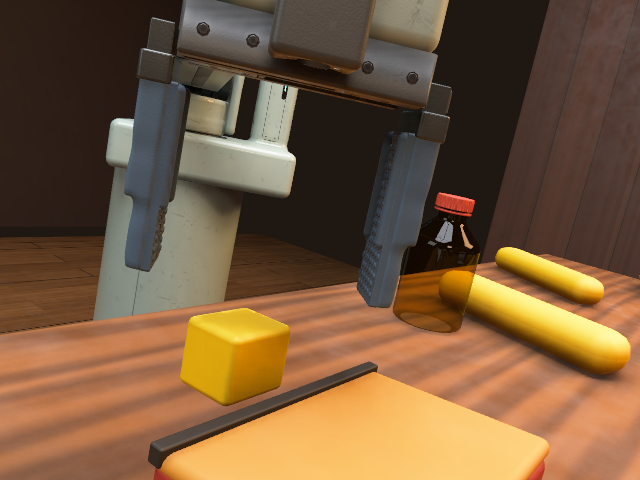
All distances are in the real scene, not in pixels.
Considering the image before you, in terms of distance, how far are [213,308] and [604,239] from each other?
2.022m

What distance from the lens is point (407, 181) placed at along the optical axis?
23.2 centimetres

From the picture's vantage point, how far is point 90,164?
381.8cm

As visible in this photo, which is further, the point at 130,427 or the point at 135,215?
the point at 130,427

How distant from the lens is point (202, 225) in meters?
1.118

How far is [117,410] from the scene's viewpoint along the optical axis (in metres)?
0.293

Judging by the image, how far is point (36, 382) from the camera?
0.304 meters

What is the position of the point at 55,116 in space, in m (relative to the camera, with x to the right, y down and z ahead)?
(-1.656, -0.773, 3.545)

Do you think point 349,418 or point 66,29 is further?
point 66,29

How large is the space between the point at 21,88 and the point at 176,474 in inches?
146.97

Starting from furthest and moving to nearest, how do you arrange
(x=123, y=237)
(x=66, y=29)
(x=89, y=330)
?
1. (x=66, y=29)
2. (x=123, y=237)
3. (x=89, y=330)

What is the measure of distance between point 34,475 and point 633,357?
1.925 ft

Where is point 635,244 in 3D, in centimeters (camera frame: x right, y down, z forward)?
(115.6, 1.6, 207.4)

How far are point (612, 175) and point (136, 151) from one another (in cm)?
223.6

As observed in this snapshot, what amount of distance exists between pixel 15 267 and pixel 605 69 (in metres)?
2.758

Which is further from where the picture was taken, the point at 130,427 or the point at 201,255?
the point at 201,255

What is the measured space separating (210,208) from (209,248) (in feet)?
0.273

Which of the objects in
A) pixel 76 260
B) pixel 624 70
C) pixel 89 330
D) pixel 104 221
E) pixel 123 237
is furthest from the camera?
pixel 104 221

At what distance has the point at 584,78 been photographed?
7.100 ft

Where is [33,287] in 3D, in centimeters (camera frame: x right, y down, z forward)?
(-129.6, 21.5, 256.1)

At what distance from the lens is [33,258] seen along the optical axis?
2977mm

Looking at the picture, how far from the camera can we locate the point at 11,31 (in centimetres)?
321.7

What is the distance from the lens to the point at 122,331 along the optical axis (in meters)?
0.394
